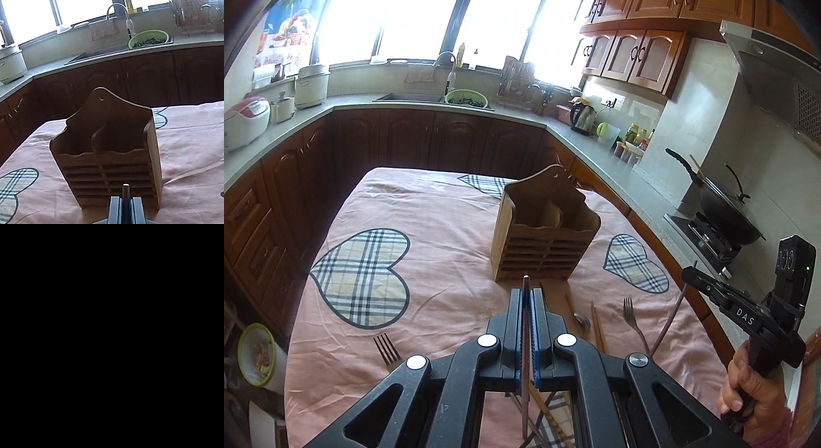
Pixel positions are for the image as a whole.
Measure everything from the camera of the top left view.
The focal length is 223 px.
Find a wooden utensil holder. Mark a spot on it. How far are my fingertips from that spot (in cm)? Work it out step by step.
Where the fingertips would meet: pixel (124, 206), depth ≈ 12.9 cm
Wooden utensil holder: pixel (108, 165), depth ≈ 31.6 cm
Ahead = object depth - fingertip depth = 31.6 - 12.9 = 18.7 cm
Right of the fingertips ≈ -2.1 cm
Down from the fingertips ≈ -0.8 cm
Total distance = √(ahead² + right² + down²) = √(18.7² + (-2.1)² + (-0.8)²) = 18.8 cm
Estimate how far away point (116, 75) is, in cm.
147.4
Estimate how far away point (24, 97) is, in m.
1.508
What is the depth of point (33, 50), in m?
2.088
